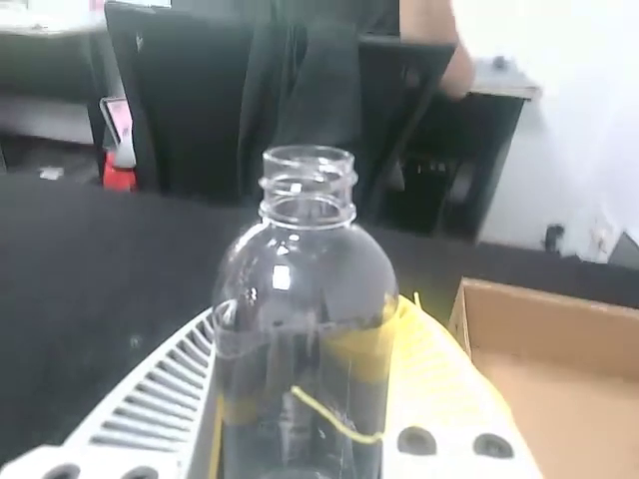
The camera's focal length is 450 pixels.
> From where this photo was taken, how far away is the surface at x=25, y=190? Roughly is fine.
49 cm.
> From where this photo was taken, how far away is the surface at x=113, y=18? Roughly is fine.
61 cm.
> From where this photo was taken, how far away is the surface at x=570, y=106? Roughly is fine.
159 cm.
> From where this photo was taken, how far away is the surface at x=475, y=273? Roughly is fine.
41 cm.
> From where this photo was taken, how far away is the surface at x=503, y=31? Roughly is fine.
182 cm.
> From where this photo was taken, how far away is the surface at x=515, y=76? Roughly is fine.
175 cm.
